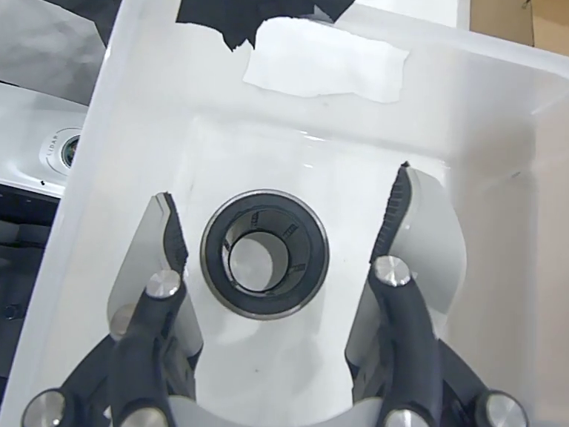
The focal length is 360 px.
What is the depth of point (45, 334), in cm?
10.3
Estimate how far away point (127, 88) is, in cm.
13.3
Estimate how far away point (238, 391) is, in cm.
19.3
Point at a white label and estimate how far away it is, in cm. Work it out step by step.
Location: (326, 62)
Edge pixels: (255, 48), (402, 78)
Span in pixels = √((402 − 255)² + (78 − 48)²) = 150 px
Physical span ≈ 7.1 cm
Distance from the camera = focal length × physical span / span in pixels = 360 × 7.1 / 150 = 17.0 cm
